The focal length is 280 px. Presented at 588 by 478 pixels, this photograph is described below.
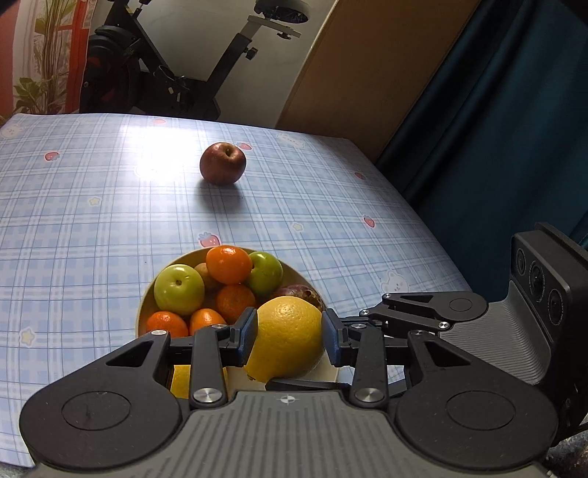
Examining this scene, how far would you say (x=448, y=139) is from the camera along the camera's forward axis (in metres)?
0.582

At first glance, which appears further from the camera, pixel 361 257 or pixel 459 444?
pixel 361 257

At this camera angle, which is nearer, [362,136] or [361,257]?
[361,257]

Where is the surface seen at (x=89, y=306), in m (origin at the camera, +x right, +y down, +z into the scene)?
(-0.192, 0.056, 0.211)

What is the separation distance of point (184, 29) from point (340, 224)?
1.250 m

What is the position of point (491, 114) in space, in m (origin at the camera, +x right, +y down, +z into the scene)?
(0.476, -0.316, 0.453)

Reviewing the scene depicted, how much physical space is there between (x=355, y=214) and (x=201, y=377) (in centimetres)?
45.0

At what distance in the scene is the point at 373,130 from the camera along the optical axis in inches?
28.16

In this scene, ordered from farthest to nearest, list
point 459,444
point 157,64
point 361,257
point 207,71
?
point 207,71
point 157,64
point 361,257
point 459,444

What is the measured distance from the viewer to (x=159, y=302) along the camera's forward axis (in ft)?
0.713

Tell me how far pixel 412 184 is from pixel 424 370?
74.4 cm

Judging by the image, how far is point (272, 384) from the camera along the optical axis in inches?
5.86

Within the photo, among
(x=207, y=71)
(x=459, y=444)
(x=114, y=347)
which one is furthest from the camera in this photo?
(x=207, y=71)

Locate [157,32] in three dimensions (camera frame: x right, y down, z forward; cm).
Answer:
(-62.9, -104.8, 90.7)

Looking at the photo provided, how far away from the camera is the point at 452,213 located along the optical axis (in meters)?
0.565

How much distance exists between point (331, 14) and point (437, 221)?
22.89 inches

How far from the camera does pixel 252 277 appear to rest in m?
0.266

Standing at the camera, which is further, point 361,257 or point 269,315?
point 361,257

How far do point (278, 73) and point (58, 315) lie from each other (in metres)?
1.313

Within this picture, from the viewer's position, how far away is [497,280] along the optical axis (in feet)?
1.544

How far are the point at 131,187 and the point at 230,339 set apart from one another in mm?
311

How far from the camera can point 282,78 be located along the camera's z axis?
3.764ft

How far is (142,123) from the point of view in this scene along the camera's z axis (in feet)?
1.400
